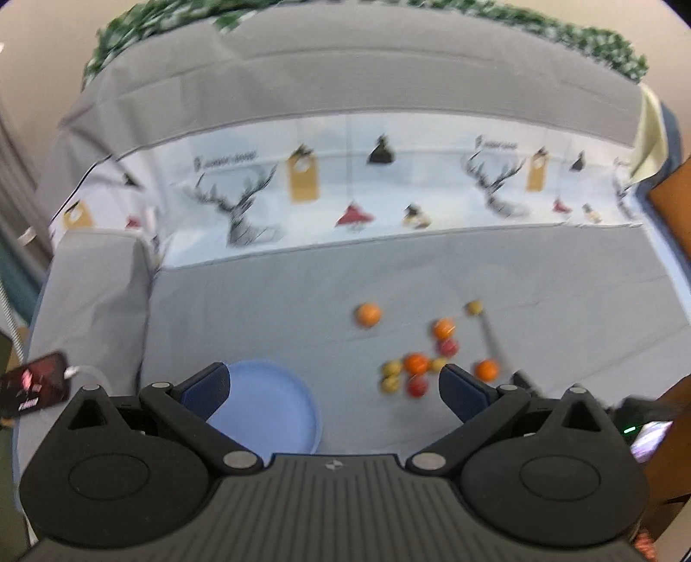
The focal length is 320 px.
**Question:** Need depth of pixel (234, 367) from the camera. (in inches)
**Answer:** Roughly 18.8 in

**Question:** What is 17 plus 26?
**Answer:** 17 plus 26 is 43.

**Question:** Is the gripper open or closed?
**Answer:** The gripper is open.

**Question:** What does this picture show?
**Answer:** A gripper with two black jaws is above a grey fabric surface, such as a sofa or bed, with a blue plate and a scatter of small round fruit-like objects on it.

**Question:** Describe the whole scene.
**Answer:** A grey fabric-covered seat or bed holds an empty light blue plate and a group of small orange, red and yellowish round objects. Behind them is a white strip of cloth printed with deer, lamps and tags, with green leaves along the top edge. A black gripper fills the bottom of the view, and a phone with a white cable lies at the left.

